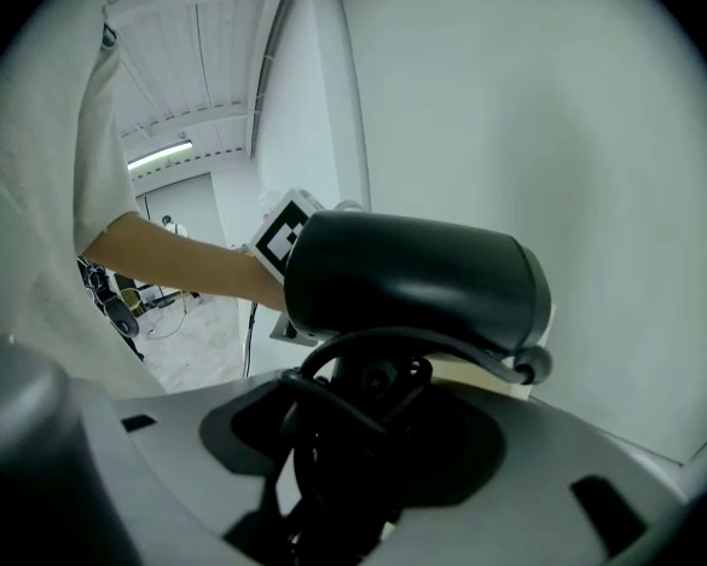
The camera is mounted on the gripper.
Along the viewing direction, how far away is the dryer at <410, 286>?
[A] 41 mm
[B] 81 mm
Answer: B
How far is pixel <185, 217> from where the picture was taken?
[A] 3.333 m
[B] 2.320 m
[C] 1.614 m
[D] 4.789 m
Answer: A
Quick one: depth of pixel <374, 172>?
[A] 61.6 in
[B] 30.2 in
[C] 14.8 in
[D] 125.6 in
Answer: B
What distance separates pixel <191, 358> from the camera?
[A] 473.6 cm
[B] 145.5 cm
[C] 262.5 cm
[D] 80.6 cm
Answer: B
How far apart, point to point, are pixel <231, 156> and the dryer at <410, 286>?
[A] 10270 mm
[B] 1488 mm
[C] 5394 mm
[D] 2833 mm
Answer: C
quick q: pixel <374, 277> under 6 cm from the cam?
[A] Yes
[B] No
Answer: B
